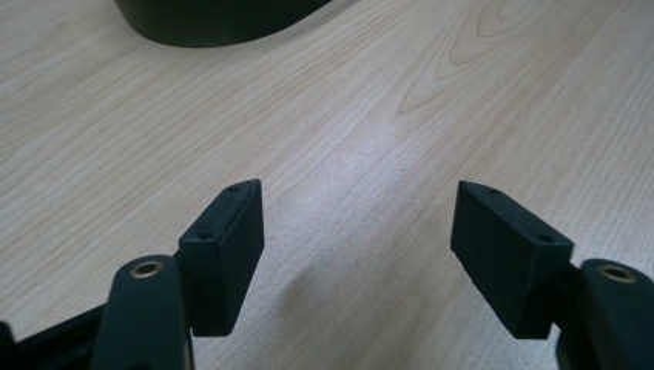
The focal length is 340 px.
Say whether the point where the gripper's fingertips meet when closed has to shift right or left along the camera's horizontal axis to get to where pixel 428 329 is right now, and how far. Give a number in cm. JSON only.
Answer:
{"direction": "right", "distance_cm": 2.3}

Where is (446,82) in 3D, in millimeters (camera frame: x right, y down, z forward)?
(60, -52, 169)

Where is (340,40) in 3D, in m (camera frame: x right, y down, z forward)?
(0.007, -0.084, 0.193)

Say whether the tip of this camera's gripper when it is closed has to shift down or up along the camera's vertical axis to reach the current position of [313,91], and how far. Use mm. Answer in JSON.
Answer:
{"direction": "up", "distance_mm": 55}

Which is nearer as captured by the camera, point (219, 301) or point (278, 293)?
point (219, 301)

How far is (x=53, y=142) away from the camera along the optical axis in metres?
0.164

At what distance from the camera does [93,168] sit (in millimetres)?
154

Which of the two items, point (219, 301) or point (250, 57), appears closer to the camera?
point (219, 301)

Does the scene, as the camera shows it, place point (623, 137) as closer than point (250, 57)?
Yes

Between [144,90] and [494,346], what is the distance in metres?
0.199

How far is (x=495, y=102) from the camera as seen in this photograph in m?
0.160

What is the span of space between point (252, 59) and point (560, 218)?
16.8cm

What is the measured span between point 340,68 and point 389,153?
62mm

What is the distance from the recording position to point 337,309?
11.4 centimetres

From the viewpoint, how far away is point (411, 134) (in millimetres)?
153

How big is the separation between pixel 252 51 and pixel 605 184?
0.601ft

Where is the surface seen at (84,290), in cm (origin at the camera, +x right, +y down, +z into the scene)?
(-9.0, 3.9, 12.3)

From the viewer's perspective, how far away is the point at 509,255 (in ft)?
0.240

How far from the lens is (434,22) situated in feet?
0.646

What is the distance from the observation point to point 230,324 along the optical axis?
0.244 ft

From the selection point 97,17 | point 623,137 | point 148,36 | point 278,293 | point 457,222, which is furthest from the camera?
point 97,17

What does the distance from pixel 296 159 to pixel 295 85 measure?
0.049 metres

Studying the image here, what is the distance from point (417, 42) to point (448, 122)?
2.42 inches

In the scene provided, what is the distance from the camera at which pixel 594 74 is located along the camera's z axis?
16.5 cm

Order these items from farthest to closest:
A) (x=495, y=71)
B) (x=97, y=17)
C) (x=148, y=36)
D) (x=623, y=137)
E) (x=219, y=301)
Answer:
(x=97, y=17) > (x=148, y=36) > (x=495, y=71) > (x=623, y=137) > (x=219, y=301)

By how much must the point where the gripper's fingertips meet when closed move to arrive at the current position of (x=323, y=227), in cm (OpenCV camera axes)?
(-1.1, 0.9, 1.7)

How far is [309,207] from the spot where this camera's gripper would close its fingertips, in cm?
2.8
